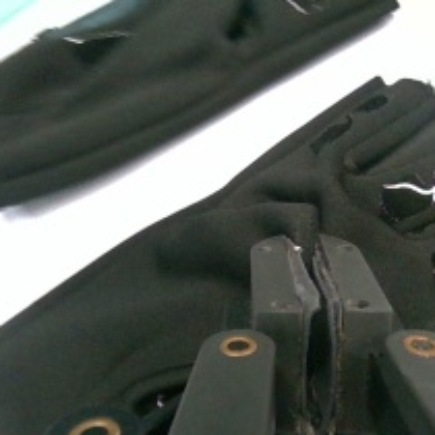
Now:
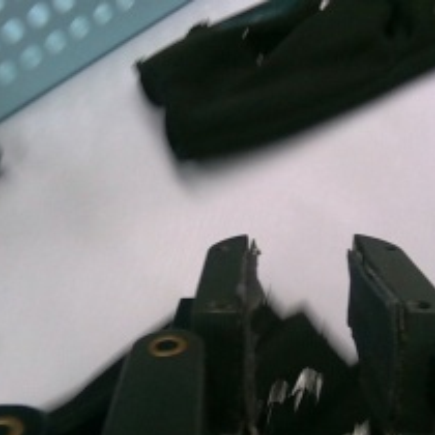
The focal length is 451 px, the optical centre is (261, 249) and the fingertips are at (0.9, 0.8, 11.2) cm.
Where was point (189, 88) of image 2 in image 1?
[7, 116]
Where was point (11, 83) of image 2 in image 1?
out of view
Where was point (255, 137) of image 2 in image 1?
[79, 172]
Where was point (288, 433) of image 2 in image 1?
out of view
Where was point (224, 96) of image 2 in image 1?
[45, 123]
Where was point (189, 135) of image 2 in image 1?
[2, 176]
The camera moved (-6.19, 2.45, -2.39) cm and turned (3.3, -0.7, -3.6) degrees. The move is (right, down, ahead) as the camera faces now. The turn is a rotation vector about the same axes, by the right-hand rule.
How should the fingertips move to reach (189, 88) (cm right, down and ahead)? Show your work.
In image 1: (7, 116)
Lens distortion: small
With the camera's turn undone = (7, 116) rotated by (-3.3, 0.7, 3.6) degrees = (26, 129)
Disparity in x = 26 - 189 = -163 px
Pixels from centre = 26 - 261 = -235 px
Depth = (focal length * move right - pixels from centre * move ahead) / disparity = (451 * (-6.19) - (-235) * (-2.39)) / (-163) = (-2791.69 - 561.65) / (-163) = -3353.34 / (-163) = 20.6 cm
Right of the camera = (x - centre x) * depth / focal length = (189 - 261) * 20.6 / 451 = -3.3 cm
Down from the camera = (y - centre y) * depth / focal length = (88 - 249) * 20.6 / 451 = -7.4 cm
From the fingertips = (right, down, depth) - fingertips = (-3.3, -7.4, 20.6) - (0.9, 0.8, 11.2) = (-4.2, -8.2, 9.4) cm
Between the fingers? no
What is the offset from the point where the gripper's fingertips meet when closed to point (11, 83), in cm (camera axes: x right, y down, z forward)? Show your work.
In image 1: out of view, so can't triangulate
Depth ~ 23.6 cm
Right of the camera ~ -13.2 cm
Down from the camera ~ -8.8 cm
From the fingertips = (right, down, depth) - fingertips = (-13.2, -8.8, 23.6) - (0.9, 0.8, 11.2) = (-14.1, -9.6, 12.4) cm
Between the fingers? no
